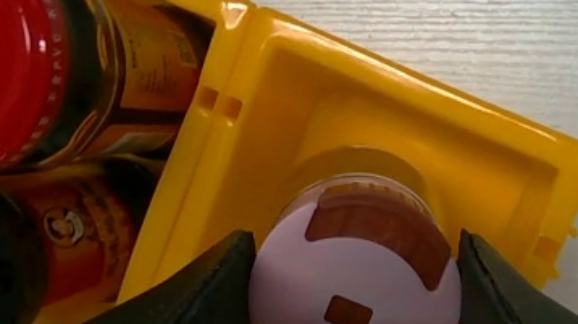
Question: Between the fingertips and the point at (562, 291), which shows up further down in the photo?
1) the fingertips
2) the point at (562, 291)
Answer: 2

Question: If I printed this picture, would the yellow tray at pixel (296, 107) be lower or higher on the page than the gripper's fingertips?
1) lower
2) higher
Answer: 2

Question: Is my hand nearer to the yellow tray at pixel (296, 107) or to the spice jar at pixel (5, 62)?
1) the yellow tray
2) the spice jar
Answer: 2

